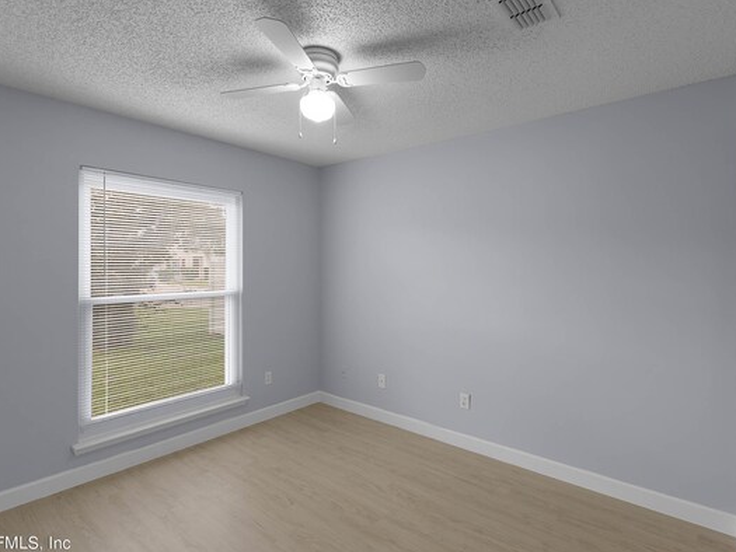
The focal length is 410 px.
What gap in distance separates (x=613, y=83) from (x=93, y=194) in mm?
3523

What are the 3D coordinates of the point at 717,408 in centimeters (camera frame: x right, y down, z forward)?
(201, 76, 237)

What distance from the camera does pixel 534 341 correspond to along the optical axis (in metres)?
3.03

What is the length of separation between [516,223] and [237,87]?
219 centimetres

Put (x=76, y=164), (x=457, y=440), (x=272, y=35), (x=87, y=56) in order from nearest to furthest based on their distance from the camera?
(x=272, y=35) < (x=87, y=56) < (x=76, y=164) < (x=457, y=440)

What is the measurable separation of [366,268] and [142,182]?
6.91 feet

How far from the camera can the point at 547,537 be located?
2.30 m

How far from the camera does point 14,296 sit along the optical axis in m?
2.51

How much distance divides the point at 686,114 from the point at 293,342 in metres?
3.66

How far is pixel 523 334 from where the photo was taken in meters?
3.09

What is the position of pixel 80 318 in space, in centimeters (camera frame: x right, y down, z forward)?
(-201, 30, 283)

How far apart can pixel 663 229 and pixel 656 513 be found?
1.75 meters

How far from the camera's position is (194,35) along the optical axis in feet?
6.35

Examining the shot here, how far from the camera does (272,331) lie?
4.07m

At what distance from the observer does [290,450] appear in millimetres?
3346

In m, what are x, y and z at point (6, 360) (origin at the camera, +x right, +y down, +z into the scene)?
(-2.23, 0.52, 2.49)

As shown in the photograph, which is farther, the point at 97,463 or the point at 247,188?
the point at 247,188

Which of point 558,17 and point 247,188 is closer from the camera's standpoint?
point 558,17

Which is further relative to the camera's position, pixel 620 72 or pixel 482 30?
pixel 620 72

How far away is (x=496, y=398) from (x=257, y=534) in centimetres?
195

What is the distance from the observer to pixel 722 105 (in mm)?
2337

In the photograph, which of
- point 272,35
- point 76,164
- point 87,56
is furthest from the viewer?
point 76,164

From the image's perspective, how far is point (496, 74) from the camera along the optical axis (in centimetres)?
232
